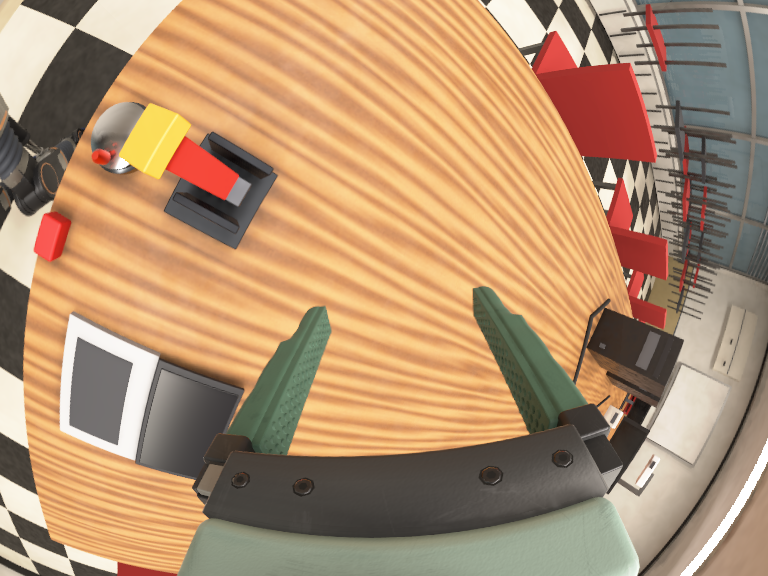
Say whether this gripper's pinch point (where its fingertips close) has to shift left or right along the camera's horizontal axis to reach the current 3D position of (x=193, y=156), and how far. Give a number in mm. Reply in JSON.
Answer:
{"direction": "left", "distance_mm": 165}

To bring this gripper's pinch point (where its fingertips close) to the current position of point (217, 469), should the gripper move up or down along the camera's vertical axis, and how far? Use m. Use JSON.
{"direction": "down", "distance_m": 0.036}

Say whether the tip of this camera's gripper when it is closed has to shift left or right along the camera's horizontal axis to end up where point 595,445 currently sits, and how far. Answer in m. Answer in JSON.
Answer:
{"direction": "right", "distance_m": 0.044}

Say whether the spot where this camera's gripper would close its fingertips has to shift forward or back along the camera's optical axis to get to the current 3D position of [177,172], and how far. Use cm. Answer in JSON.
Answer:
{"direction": "forward", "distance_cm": 2.5}

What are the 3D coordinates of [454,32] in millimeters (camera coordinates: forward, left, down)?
(462, -145, -527)

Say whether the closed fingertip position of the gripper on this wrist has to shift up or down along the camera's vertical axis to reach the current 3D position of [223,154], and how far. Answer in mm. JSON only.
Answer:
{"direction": "up", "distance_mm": 176}

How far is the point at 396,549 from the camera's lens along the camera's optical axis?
3.6 cm

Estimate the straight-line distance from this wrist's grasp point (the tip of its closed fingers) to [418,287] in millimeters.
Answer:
437

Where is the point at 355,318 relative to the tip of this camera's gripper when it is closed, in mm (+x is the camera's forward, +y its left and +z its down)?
(383, 61, 43)

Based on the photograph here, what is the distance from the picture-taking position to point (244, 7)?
28.9 centimetres

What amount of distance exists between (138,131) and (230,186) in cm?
12.2

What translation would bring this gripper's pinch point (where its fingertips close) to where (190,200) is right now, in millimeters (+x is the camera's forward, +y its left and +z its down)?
(99, 212, -104)

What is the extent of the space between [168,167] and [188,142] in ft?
0.083

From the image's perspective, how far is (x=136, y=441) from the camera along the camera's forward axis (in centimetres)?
37.8

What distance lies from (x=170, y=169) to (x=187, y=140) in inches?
1.02

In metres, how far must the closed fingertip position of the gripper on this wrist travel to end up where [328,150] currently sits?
0.364

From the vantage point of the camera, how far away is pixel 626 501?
3.518 m

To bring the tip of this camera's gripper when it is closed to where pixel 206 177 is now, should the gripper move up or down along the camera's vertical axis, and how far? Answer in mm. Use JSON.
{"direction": "up", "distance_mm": 112}

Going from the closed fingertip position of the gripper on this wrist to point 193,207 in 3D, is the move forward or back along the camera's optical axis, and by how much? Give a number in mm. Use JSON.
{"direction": "forward", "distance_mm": 103}

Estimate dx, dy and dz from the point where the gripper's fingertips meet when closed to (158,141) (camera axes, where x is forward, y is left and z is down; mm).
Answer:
(-14, 165, -114)
